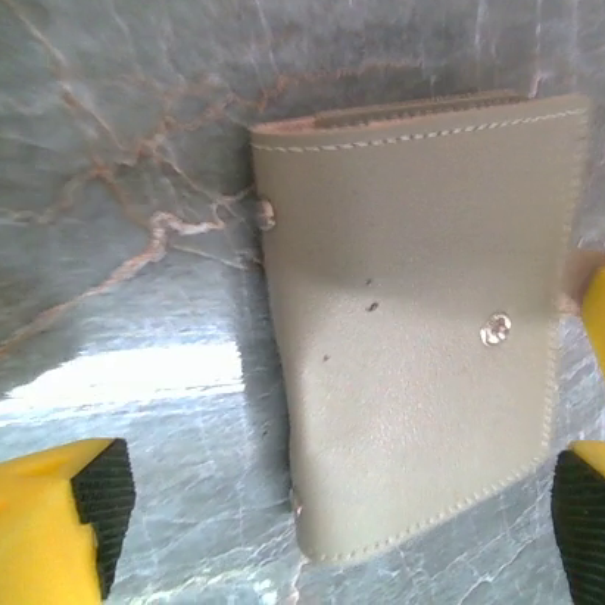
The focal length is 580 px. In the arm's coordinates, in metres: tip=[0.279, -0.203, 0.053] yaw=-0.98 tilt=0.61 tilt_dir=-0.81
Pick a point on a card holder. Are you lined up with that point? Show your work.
Card holder: at (415, 240)
Going straight down, the gripper lands at: (229, 355)
Gap right in the image ≈ 0.034 m
Gap up in the image ≈ 0.026 m
Image right, in the arm's axes = (cos(yaw), sin(yaw)) = (cos(-0.98), sin(-0.98)) = (0.557, -0.830)
Image up, in the arm's axes = (-sin(yaw), cos(yaw)) = (0.830, 0.557)
Move = gap right × image right + gap up × image up = 0.034 × (0.557, -0.830) + 0.026 × (0.830, 0.557) = (0.041, -0.014) m
Goal = tip + move = (0.279, -0.203) + (0.041, -0.014) = (0.320, -0.217) m
Length of the move = √(0.041² + (-0.014)²) = 0.043 m
Lined up (within 0.02 m)? 0.043 ≥ 0.02, so no
